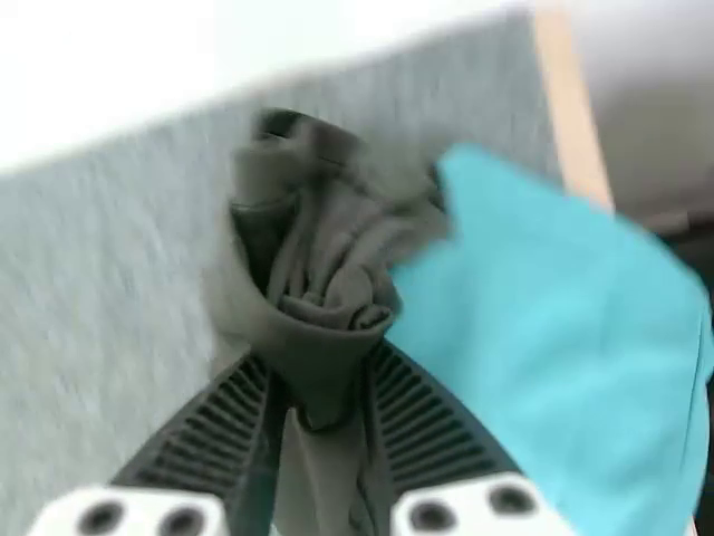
1. Compute the norm of the vector from the surface at (528,304) to the teal shirt @ (559,335).
20 millimetres.
2. From this vantage point, how far off is the surface at (490,323)?
249 millimetres.
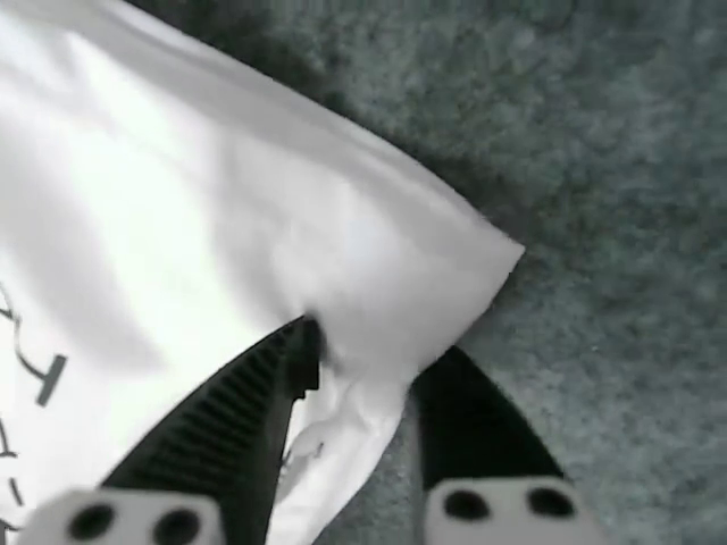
3. Compute the norm of the vector from the surface at (718,168) to the surface at (603,470).
78 millimetres.
4. From this vantage point, how far off is the surface at (297,64)?
116 millimetres.
